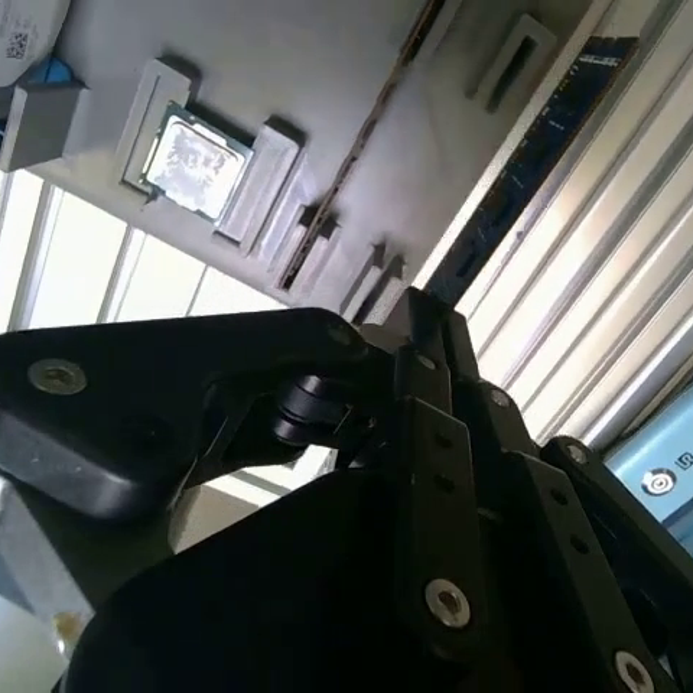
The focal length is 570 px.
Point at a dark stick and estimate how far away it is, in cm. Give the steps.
Position in the image: (532, 153)
Edges: (439, 297), (616, 38)
Apparent size = √((616 - 439)² + (297 - 38)²) = 314 px
Actual size ≈ 7.8 cm
Distance = focal length × actual size / apparent size = 570 × 7.8 / 314 = 14.2 cm
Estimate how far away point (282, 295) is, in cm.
27.2
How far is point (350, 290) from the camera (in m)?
0.27
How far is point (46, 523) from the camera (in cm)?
6.5
